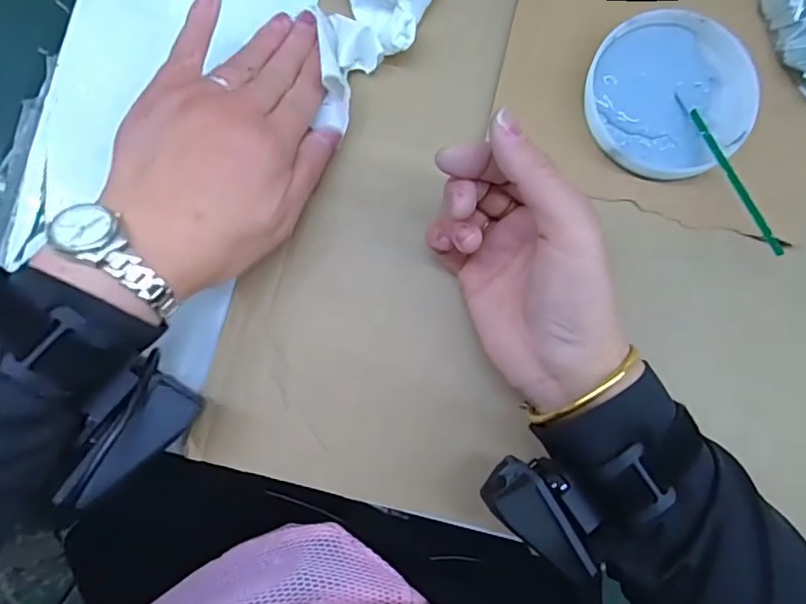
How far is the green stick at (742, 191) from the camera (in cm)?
32.3
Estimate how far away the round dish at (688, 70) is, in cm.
34.1
